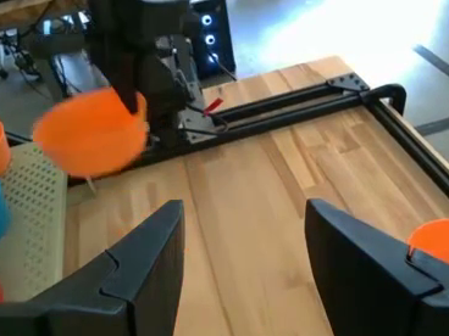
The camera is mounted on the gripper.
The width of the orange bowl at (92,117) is 0.109 metres.
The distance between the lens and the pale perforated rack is 0.435 metres.
